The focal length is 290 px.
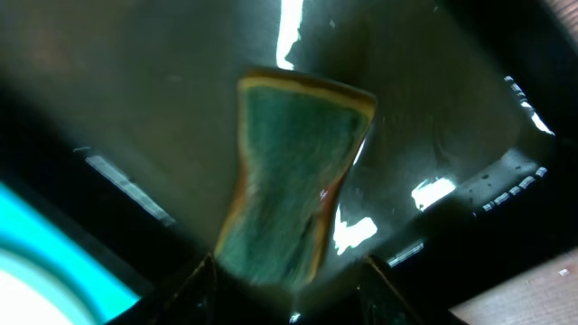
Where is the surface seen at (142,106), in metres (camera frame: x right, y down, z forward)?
(-0.071, -0.027, 0.143)

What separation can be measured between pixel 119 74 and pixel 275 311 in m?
0.158

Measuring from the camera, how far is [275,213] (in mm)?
131

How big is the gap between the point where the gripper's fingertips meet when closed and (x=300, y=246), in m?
0.042

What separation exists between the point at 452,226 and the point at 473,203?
0.015m

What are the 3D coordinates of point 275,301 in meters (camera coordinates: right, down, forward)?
(-0.006, 0.086, 0.179)

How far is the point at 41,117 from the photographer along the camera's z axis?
5.98 inches

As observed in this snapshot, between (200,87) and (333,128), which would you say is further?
(200,87)

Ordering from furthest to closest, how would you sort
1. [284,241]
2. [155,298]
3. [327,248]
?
[327,248], [284,241], [155,298]

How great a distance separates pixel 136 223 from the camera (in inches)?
6.22

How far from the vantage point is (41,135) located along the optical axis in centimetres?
15.0

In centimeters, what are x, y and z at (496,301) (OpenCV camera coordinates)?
(11.8, 7.9, 16.4)

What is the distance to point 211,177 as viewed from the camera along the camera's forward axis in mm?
153

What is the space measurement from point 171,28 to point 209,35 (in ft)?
0.057

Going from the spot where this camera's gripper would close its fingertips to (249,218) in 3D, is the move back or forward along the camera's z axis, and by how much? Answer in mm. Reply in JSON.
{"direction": "forward", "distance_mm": 39}

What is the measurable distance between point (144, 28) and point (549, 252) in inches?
7.42

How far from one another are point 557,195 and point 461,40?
0.076 metres

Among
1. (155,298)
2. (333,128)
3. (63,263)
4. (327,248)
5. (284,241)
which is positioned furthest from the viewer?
(63,263)

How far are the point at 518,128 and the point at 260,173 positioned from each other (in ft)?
0.369

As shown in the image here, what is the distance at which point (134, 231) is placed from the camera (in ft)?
0.506

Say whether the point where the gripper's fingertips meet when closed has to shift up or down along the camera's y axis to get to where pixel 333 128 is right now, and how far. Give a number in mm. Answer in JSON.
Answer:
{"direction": "up", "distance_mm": 48}

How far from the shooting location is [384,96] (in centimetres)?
12.7

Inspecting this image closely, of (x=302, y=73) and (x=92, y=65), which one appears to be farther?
(x=92, y=65)

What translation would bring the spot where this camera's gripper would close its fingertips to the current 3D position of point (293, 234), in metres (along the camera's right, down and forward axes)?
(0.003, -0.002, 0.039)

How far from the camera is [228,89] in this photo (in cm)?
13.5

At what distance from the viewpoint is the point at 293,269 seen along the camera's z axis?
5.49 inches

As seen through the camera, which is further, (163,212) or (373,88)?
(163,212)
